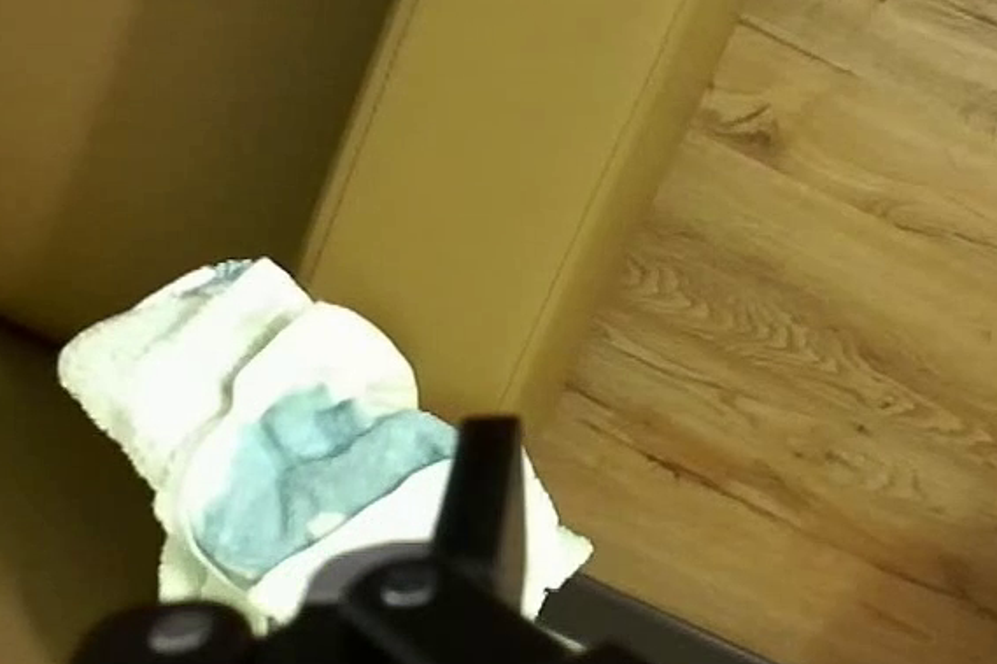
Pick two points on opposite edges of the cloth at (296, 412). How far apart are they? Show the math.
Actual size ~ 10.7 cm
Opposite edges: (155, 491), (400, 356)
Size in the image = sqrt((400 - 155)**2 + (491 - 356)**2) = 280 px
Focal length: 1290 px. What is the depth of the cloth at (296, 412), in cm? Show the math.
Distance from the camera = focal length * actual size / size in the image = 1290 * 10.7 / 280 = 49.3 cm
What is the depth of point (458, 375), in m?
0.527
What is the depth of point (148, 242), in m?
0.771
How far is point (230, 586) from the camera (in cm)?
50.3
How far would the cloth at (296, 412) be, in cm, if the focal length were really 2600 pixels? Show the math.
Distance from the camera = focal length * actual size / size in the image = 2600 * 10.7 / 280 = 99.4 cm
